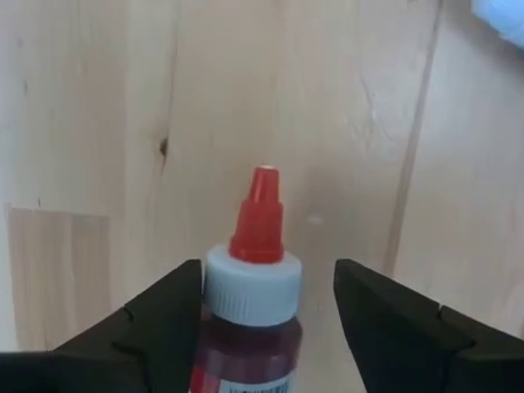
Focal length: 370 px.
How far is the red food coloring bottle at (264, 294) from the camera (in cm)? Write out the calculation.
True size ≈ 2.5 cm
Opposite edges: (205, 286), (298, 299)
Size in pixels = √((298 - 205)² + (299 - 286)²) = 94 px
Depth = focal length × true size / size in pixels = 370 × 2.5 / 94 = 9.8 cm
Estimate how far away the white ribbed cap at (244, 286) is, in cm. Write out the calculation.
True size ≈ 2.5 cm
Opposite edges: (205, 281), (299, 293)
Size in pixels = √((299 - 205)² + (293 - 281)²) = 95 px
Depth = focal length × true size / size in pixels = 370 × 2.5 / 95 = 9.7 cm
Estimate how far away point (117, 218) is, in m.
0.127
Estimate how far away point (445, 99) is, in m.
0.107
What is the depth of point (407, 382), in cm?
7.0
